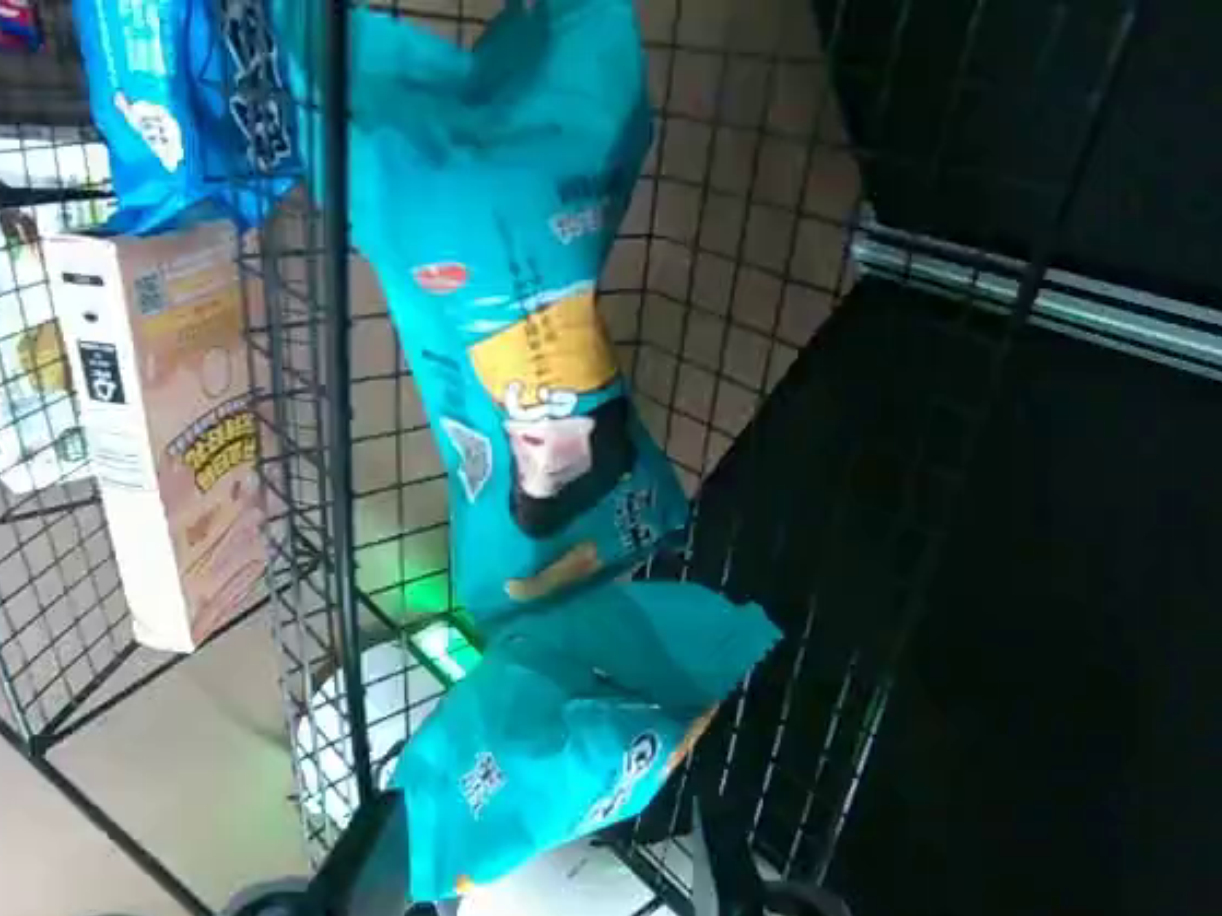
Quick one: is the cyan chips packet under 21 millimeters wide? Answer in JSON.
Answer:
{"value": false}
